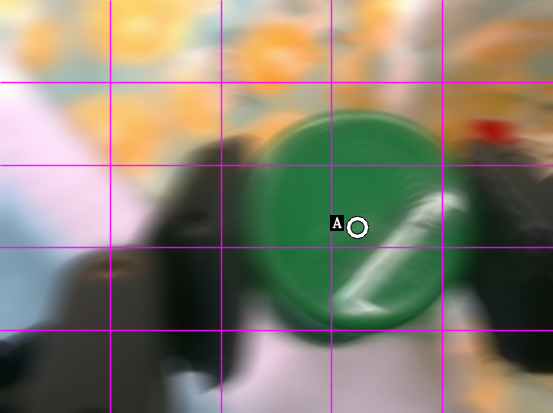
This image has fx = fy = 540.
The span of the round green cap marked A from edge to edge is 3.5 cm.
